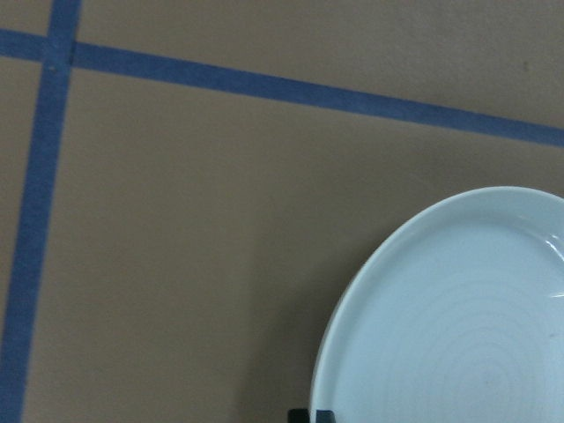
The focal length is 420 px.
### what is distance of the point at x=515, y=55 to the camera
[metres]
0.231 metres

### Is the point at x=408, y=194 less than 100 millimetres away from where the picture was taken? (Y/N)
N

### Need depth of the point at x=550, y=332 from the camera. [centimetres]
20.4 centimetres

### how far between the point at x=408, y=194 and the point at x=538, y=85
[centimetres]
10.6 centimetres

